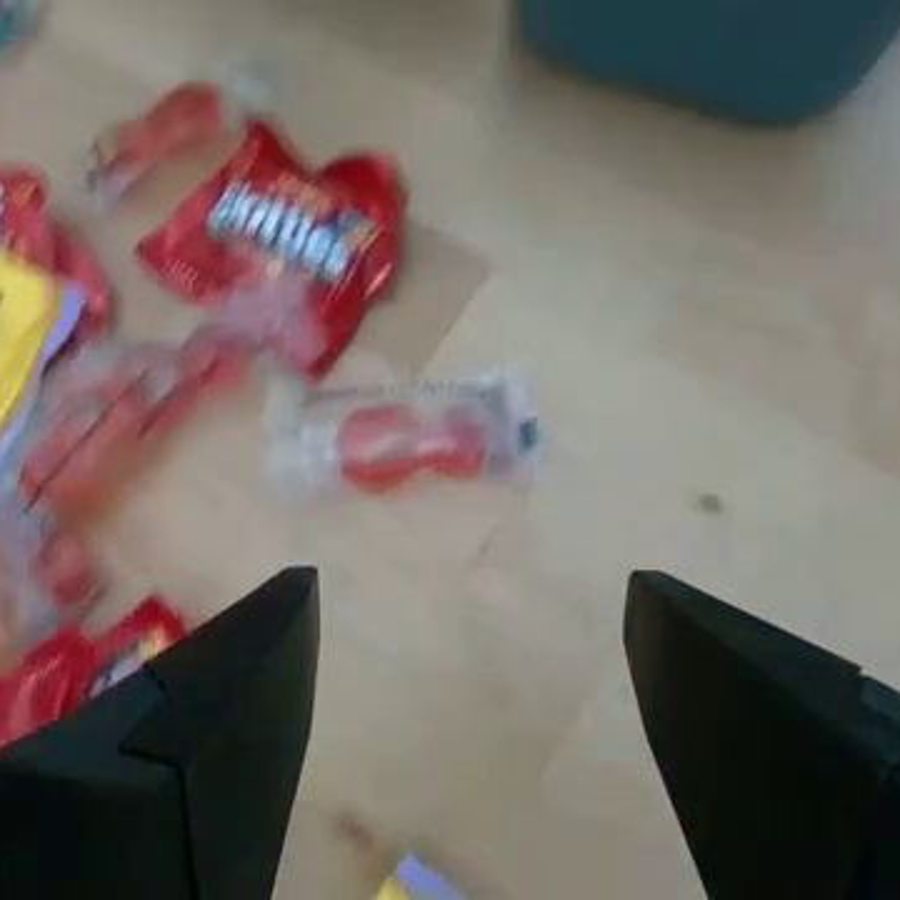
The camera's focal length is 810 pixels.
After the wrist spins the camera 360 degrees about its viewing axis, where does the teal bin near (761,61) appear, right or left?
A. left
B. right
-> B. right
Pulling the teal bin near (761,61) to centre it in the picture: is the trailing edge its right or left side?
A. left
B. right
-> B. right
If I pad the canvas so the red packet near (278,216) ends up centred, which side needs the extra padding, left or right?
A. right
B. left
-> B. left
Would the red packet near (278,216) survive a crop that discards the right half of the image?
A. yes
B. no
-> A. yes
